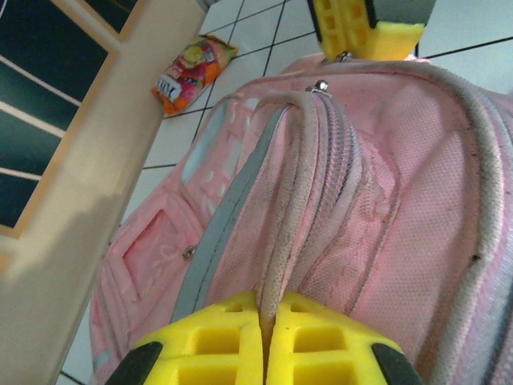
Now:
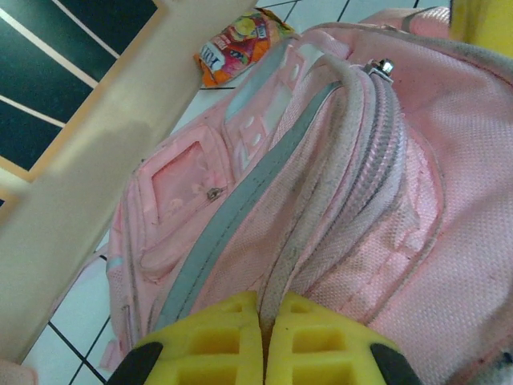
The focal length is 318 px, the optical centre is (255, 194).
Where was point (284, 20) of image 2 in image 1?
[227, 41]
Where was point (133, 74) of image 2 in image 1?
[98, 118]
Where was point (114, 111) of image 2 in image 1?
[86, 155]
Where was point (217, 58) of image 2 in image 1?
[174, 87]
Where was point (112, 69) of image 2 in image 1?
[77, 117]
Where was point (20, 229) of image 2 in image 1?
[17, 287]
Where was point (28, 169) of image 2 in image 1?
[14, 227]
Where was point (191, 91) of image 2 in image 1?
[155, 122]
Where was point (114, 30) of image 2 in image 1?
[71, 82]
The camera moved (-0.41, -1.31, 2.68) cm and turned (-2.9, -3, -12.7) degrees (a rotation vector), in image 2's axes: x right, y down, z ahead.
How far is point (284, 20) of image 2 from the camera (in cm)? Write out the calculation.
In image 1: (227, 41)
Lens distortion: small
With the camera's turn undone = (227, 41) rotated by (2.9, 3, 12.7) degrees = (280, 20)
Disparity in x = 280 - 284 = -4 px, too small to triangulate
Depth by eye ~ 51.6 cm
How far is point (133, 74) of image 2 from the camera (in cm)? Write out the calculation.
In image 1: (98, 118)
Lens distortion: small
With the camera's turn undone = (98, 118) rotated by (2.9, 3, 12.7) degrees = (138, 72)
Disparity in x = 138 - 133 = 5 px, too small to triangulate
Depth by eye ~ 47.3 cm
